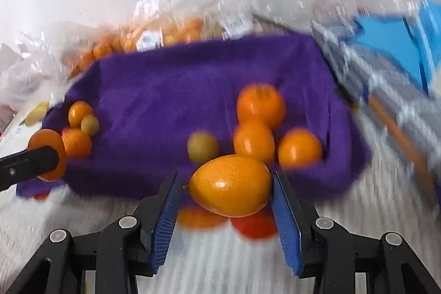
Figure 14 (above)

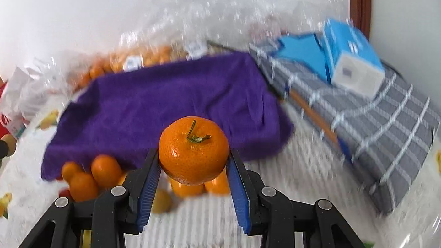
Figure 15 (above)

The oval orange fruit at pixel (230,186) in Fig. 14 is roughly 4 centimetres across.
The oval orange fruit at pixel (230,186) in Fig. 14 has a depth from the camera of 10 centimetres.
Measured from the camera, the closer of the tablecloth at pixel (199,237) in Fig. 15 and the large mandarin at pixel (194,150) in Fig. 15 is the large mandarin.
